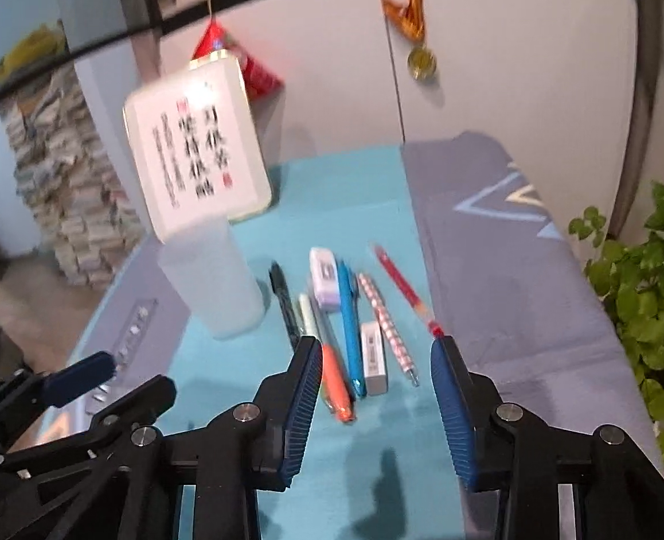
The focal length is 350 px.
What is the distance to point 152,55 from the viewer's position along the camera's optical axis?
0.633 meters

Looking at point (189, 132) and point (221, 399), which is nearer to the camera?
point (221, 399)

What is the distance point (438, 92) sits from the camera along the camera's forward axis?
616 millimetres

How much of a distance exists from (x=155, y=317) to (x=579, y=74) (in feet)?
2.759

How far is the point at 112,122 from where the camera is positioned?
719 mm

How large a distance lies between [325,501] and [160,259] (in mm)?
227

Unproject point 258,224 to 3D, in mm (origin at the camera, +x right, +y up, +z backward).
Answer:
(-98, 60, -463)

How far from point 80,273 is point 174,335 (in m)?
1.499

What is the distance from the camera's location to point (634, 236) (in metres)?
0.687

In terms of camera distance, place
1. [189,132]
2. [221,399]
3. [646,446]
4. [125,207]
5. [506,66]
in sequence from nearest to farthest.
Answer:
1. [646,446]
2. [221,399]
3. [189,132]
4. [506,66]
5. [125,207]

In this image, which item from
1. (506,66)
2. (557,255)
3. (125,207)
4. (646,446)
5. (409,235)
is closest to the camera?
(646,446)

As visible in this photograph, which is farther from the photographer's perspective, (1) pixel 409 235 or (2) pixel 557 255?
(1) pixel 409 235

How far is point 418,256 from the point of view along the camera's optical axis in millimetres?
346

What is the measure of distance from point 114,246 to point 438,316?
1313 millimetres

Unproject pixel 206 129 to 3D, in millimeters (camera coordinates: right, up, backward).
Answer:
(-180, 191, -445)

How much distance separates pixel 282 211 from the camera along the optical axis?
18.55 inches

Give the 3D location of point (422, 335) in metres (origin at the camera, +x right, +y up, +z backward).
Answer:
(0.072, -0.053, -0.276)

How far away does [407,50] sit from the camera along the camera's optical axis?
570 millimetres

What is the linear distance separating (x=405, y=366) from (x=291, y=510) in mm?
134

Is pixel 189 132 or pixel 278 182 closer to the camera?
pixel 189 132

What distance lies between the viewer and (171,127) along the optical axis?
44.0cm

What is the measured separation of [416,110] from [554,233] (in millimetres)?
448

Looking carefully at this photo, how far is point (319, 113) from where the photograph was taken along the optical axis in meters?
0.697
